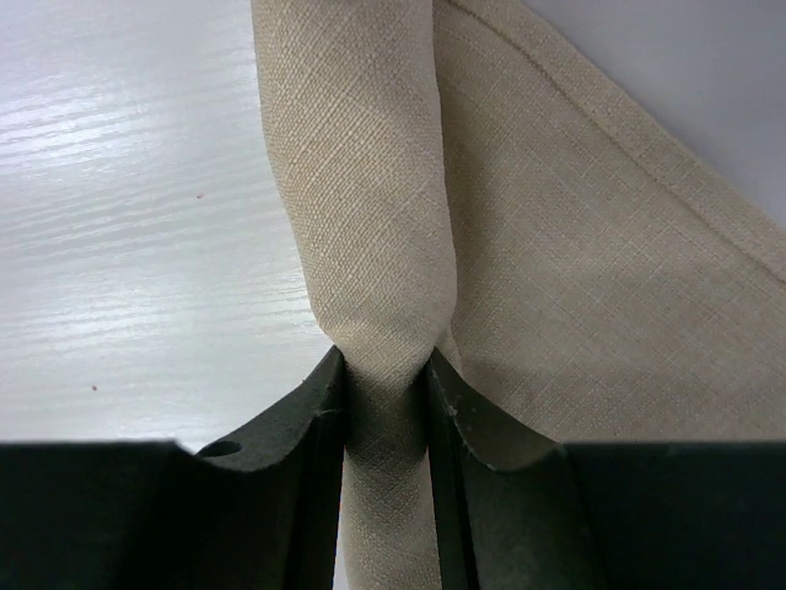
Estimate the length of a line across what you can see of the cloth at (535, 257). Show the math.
True span: about 12.0 cm
Edge pixels: (311, 300), (763, 214)
Apparent span = sqrt((763 - 311)^2 + (300 - 214)^2) = 460 px
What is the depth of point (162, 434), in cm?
19.2
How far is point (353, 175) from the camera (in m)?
0.113
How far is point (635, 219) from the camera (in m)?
0.132
